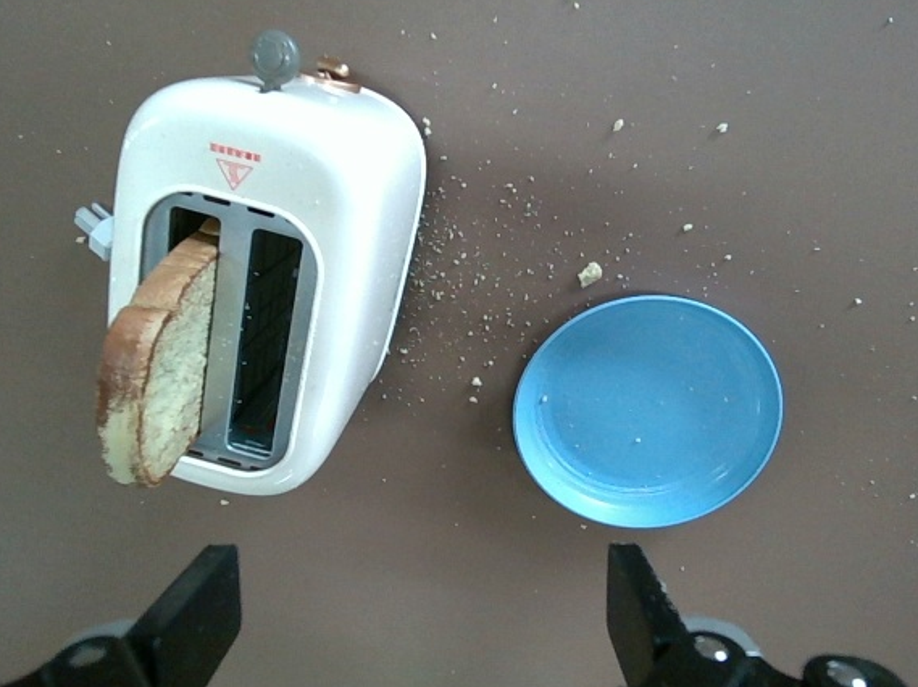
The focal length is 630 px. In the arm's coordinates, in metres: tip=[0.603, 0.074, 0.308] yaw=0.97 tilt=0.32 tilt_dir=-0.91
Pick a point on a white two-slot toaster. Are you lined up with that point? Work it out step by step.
White two-slot toaster: at (307, 168)
Going straight down, the gripper lands at: (492, 243)
Gap right in the image ≈ -0.073 m
Gap up in the image ≈ 0.078 m
Image right, in the arm's axes = (cos(yaw), sin(yaw)) = (cos(0.97), sin(0.97)) = (0.565, 0.825)
Image up, in the arm's axes = (-sin(yaw), cos(yaw)) = (-0.825, 0.565)
Move = gap right × image right + gap up × image up = -0.073 × (0.565, 0.825) + 0.078 × (-0.825, 0.565) = (-0.106, -0.016) m
Goal = tip + move = (0.603, 0.074) + (-0.106, -0.016) = (0.497, 0.058) m
Length of the move = √((-0.106)² + (-0.016)²) = 0.107 m
Lined up (within 0.02 m)? 0.107 ≥ 0.02, so no
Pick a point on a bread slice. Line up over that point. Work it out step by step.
Bread slice: at (157, 342)
Going straight down, the gripper lands at: (492, 243)
Gap right in the image ≈ -0.127 m
Gap up in the image ≈ 0.015 m (measured parallel to the ground, though from here the point appears below the landing spot)
Image right, in the arm's axes = (cos(yaw), sin(yaw)) = (cos(0.97), sin(0.97)) = (0.565, 0.825)
Image up, in the arm's axes = (-sin(yaw), cos(yaw)) = (-0.825, 0.565)
Move = gap right × image right + gap up × image up = -0.127 × (0.565, 0.825) + 0.015 × (-0.825, 0.565) = (-0.084, -0.096) m
Goal = tip + move = (0.603, 0.074) + (-0.084, -0.096) = (0.519, -0.022) m
Length of the move = √((-0.084)² + (-0.096)²) = 0.128 m
Lined up already (within 0.02 m)? 0.128 ≥ 0.02, so no
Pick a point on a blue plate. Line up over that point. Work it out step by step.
Blue plate: at (647, 403)
Going straight down, the gripper lands at: (492, 243)
Gap right in the image ≈ 0.121 m
Gap up in the image ≈ -0.125 m
Image right, in the arm's axes = (cos(yaw), sin(yaw)) = (cos(0.97), sin(0.97)) = (0.565, 0.825)
Image up, in the arm's axes = (-sin(yaw), cos(yaw)) = (-0.825, 0.565)
Move = gap right × image right + gap up × image up = 0.121 × (0.565, 0.825) + (-0.125) × (-0.825, 0.565) = (0.171, 0.029) m
Goal = tip + move = (0.603, 0.074) + (0.171, 0.029) = (0.774, 0.103) m
Length of the move = √(0.171² + 0.029²) = 0.173 m
Lined up already (within 0.02 m)? 0.173 ≥ 0.02, so no
